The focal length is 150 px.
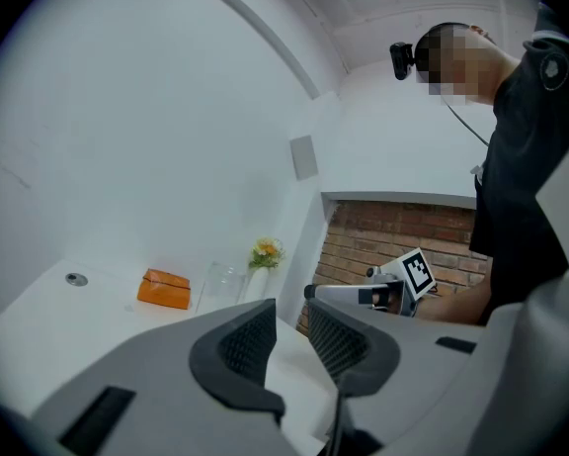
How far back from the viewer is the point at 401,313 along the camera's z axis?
0.143m

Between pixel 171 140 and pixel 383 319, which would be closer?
pixel 383 319

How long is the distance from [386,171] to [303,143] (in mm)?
438

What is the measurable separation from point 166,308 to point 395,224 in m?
0.954

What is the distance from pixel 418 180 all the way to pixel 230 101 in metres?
0.861

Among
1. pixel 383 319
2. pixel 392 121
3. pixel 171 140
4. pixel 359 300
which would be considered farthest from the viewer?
pixel 392 121

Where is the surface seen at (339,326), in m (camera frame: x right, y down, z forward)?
(0.032, 0.060, 0.076)

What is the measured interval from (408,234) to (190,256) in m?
0.917

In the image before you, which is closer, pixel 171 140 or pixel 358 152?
pixel 171 140

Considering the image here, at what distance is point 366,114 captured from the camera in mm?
764

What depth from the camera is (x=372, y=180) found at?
607mm

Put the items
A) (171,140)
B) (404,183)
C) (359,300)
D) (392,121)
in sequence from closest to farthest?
(359,300), (171,140), (404,183), (392,121)

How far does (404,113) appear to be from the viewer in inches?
23.11

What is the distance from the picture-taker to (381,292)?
0.166 metres

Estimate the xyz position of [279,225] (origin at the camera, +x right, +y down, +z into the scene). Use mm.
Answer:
(-29, -16, 781)

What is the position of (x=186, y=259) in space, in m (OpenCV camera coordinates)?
(-0.360, 0.114, 0.488)

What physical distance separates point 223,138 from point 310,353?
2.770 ft

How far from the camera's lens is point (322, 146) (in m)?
0.750

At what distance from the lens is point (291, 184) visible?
0.825 m

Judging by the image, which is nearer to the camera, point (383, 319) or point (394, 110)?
point (383, 319)

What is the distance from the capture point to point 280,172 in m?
0.754

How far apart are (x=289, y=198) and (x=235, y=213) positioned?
0.328m

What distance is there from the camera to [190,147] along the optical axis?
0.452 m
